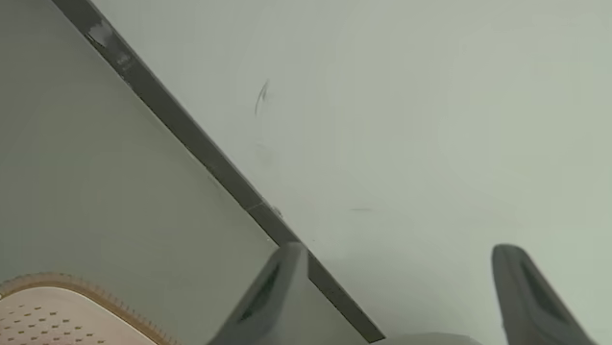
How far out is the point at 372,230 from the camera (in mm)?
926

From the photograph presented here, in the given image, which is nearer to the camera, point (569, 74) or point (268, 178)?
point (569, 74)

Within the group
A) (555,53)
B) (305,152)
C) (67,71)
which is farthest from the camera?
(305,152)

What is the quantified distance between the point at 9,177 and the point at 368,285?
652 millimetres

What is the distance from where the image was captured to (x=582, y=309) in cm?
90.1

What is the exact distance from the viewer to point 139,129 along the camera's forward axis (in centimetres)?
83.8

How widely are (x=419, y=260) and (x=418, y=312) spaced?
6.17 inches

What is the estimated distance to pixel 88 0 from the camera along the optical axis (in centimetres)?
80.8

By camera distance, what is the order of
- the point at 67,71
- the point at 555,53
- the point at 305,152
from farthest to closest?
the point at 305,152 > the point at 67,71 > the point at 555,53

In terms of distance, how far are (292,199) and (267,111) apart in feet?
0.593

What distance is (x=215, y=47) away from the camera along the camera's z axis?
31.54 inches

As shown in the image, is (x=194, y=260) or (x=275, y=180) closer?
(x=194, y=260)

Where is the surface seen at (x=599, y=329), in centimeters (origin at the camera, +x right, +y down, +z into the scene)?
(63.7, 34.5, 91.7)

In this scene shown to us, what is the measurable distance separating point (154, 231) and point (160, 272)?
65 millimetres

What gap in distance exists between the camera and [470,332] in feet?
3.333

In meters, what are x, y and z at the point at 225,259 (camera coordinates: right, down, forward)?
(-0.133, 0.151, 0.855)

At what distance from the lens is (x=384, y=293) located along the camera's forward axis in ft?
3.313

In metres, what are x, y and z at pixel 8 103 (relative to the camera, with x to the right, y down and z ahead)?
(-0.368, -0.086, 0.679)

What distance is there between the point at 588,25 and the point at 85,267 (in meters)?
0.761

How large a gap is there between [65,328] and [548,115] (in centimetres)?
69.6

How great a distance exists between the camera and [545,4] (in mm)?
637

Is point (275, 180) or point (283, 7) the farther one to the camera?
point (275, 180)

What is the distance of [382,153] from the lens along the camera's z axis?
830 mm
